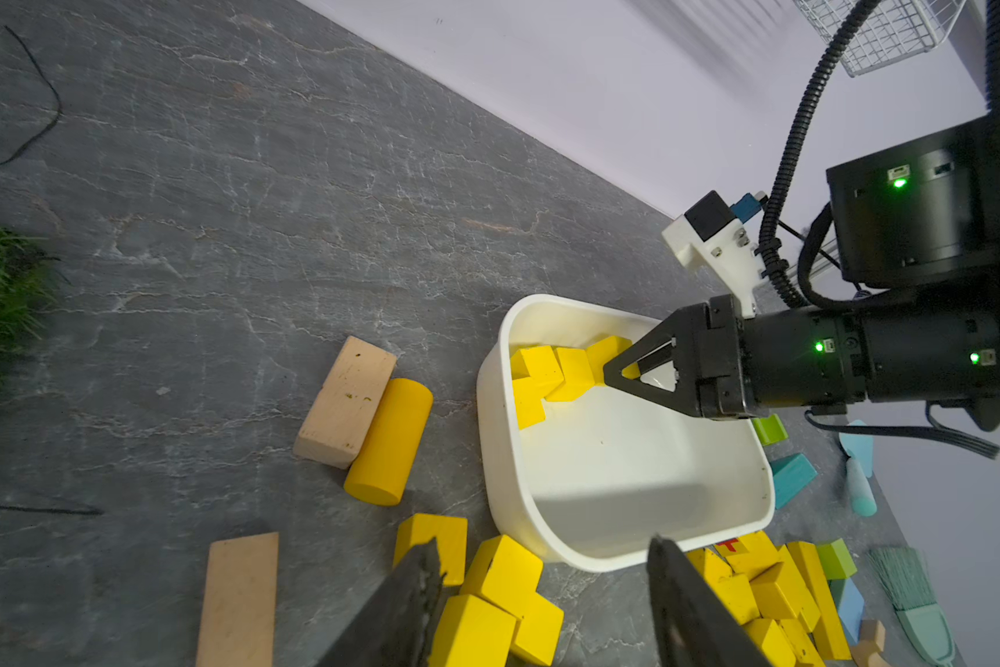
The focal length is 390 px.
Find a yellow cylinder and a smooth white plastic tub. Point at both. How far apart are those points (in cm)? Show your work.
Yellow cylinder: pixel (380, 468), depth ≈ 20.2 cm
Smooth white plastic tub: pixel (620, 473), depth ≈ 32.4 cm
Gap in the image plane ≈ 15.6 cm
Depth gap = 32.4 - 20.2 = 12.2 cm
Distance = √(gap in the image plane² + depth gap²) = √(15.6² + 12.2²) = 19.8 cm
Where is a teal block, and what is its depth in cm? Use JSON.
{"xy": [845, 594], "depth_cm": 39.3}
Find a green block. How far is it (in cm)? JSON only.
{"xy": [834, 553], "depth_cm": 39.5}
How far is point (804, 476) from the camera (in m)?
0.423
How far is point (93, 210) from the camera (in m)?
0.209
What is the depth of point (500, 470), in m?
0.227
